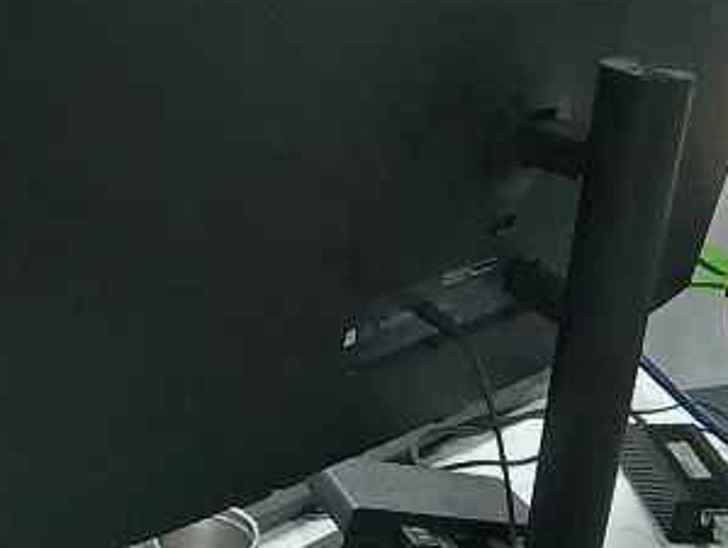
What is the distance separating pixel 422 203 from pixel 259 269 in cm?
8.7

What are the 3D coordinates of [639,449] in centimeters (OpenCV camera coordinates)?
(19.0, 12.1, 76.7)

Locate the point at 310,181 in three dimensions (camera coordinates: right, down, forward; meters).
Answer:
(-0.021, -0.036, 0.448)

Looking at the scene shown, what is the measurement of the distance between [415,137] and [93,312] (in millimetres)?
153

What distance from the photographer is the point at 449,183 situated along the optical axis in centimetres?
50.1

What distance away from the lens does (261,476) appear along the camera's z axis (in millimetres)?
507

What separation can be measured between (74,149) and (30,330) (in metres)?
0.067

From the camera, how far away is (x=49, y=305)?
396 millimetres

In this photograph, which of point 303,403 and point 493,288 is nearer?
point 303,403

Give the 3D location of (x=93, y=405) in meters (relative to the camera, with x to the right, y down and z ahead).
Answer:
(-0.102, 0.050, 0.428)

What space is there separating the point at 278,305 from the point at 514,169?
137mm

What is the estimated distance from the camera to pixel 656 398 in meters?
0.868

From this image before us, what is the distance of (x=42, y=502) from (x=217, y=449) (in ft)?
0.257

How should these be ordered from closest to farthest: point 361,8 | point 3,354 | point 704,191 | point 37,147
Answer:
point 37,147
point 3,354
point 361,8
point 704,191

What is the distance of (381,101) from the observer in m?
0.453

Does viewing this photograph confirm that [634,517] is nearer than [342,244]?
No

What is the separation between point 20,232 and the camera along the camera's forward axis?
0.377 m

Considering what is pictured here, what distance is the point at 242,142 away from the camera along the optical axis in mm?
418

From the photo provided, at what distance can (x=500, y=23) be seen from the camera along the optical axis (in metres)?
0.481

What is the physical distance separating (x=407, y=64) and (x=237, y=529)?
291 mm

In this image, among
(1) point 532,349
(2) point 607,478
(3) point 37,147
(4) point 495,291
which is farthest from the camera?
(1) point 532,349

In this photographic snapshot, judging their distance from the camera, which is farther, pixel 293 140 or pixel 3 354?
pixel 293 140

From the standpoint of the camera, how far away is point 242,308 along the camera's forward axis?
453 mm
